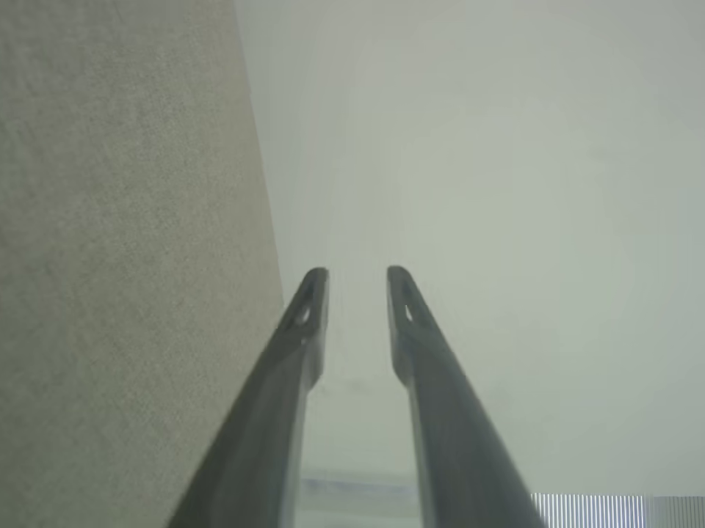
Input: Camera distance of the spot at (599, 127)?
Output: 52.4cm.
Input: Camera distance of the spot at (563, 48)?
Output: 47.0cm.
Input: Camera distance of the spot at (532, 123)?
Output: 53.3cm.
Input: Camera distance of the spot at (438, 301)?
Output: 72.7cm.
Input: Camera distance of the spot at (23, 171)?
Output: 12.4cm.
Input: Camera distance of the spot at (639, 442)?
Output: 77.6cm.
